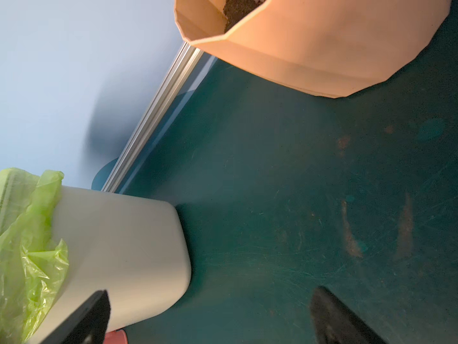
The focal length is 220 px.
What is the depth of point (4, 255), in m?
0.241
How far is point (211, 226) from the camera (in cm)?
40.5
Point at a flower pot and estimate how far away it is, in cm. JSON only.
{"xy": [325, 47], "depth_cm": 15.1}
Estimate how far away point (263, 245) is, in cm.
30.9
